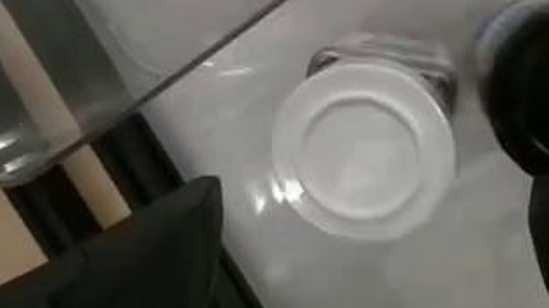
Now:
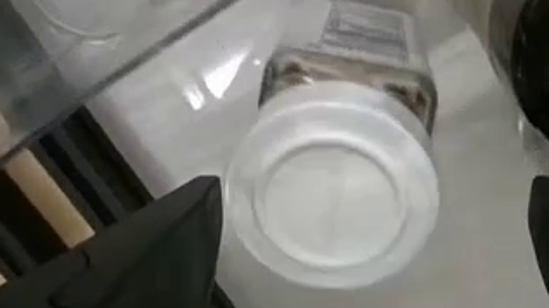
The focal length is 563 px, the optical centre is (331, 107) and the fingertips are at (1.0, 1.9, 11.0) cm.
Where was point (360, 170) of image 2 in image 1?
[388, 126]
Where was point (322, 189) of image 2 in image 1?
[353, 140]
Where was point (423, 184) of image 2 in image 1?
[442, 146]
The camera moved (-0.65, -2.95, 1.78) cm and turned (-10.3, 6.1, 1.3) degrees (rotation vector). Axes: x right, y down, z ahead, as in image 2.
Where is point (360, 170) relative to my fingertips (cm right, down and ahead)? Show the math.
Match in image 1: (388, 126)
Lens distortion: small
With the camera's turn undone = (388, 126) rotated by (10.3, -6.1, -1.3) degrees = (327, 24)
Shift in y = 24 - 170 = -146 px
Pixels from centre = 24 - 107 = -83 px
Depth = (focal length * move down - pixels from centre * move ahead) / shift = (563 * (-2.95) - (-83) * 1.78) / (-146) = (-1660.85 - (-147.74)) / (-146) = -1513.11 / (-146) = 10.4 cm
Right of the camera = (x - centre x) * depth / focal length = (360 - 331) * 10.4 / 563 = 0.5 cm
Down from the camera = (y - centre y) * depth / focal length = (170 - 107) * 10.4 / 563 = 1.2 cm
Offset = (right, down, depth) - fingertips = (0.5, 1.2, 10.4) - (1.0, 1.9, 11.0) = (-0.5, -0.7, -0.6) cm
Would closing now pinch that exact spot? yes
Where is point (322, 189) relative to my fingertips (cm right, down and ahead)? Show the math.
Match in image 1: (353, 140)
Lens distortion: small
With the camera's turn undone = (353, 140) rotated by (10.3, -6.1, -1.3) degrees = (292, 38)
Shift in y = 38 - 189 = -151 px
Pixels from centre = 38 - 107 = -69 px
Depth = (focal length * move down - pixels from centre * move ahead) / shift = (563 * (-2.95) - (-69) * 1.78) / (-151) = (-1660.85 - (-122.82)) / (-151) = -1538.03 / (-151) = 10.2 cm
Right of the camera = (x - centre x) * depth / focal length = (322 - 331) * 10.2 / 563 = -0.2 cm
Down from the camera = (y - centre y) * depth / focal length = (189 - 107) * 10.2 / 563 = 1.5 cm
Offset = (right, down, depth) - fingertips = (-0.2, 1.5, 10.2) - (1.0, 1.9, 11.0) = (-1.2, -0.4, -0.8) cm
Would closing now pinch that exact spot? yes
